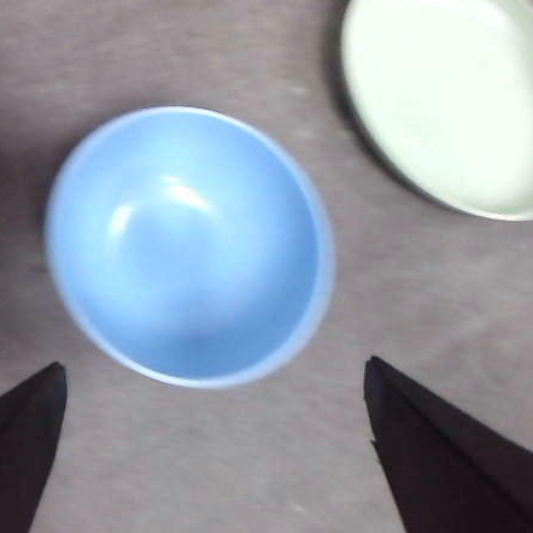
Measured left/right from the fingertips, the bowl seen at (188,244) sits 1.7 centimetres to the left.
Only counting the approach direction, the bowl is forward of the fingertip plane by 18.0 centimetres.
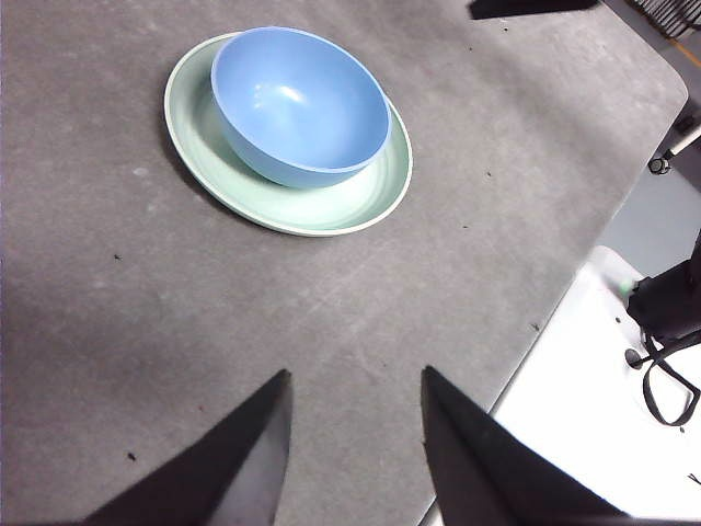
Measured left/right from the fingertips, the bowl seen at (298,104) sits 5.3 centimetres to the left.
Only counting the approach direction, the bowl seen at (298,104) is forward of the fingertip plane by 34.5 centimetres.
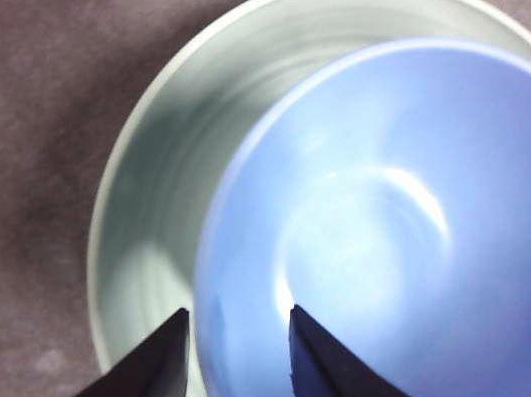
Measured left/right from the fingertips, the bowl seen at (384,222) sits 5.3 centimetres to the right.
Only counting the approach direction, the bowl seen at (384,222) is forward of the fingertip plane by 5.5 centimetres.
